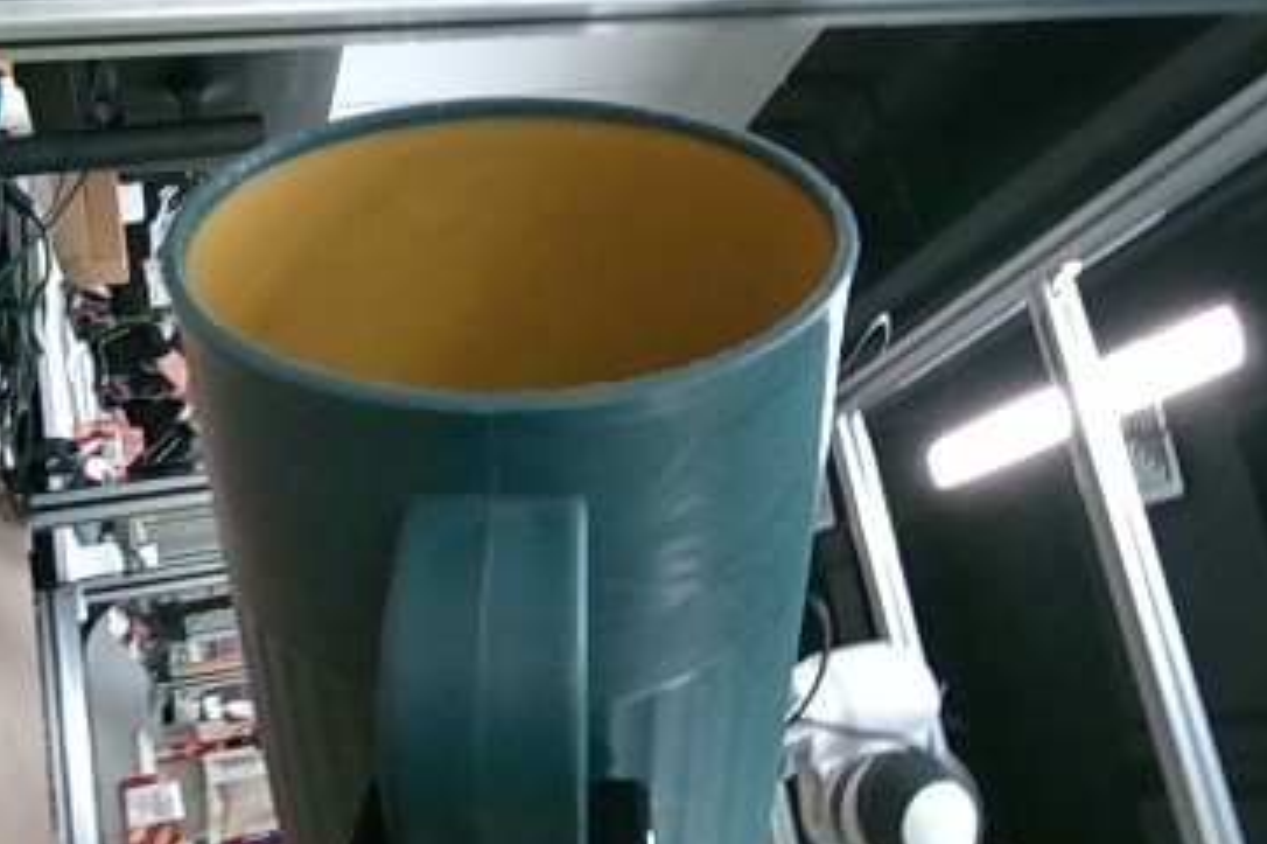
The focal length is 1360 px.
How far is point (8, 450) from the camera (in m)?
1.564
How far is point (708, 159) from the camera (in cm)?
17.1
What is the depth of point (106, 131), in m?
1.357
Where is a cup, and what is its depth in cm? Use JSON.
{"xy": [512, 344], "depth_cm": 18.5}
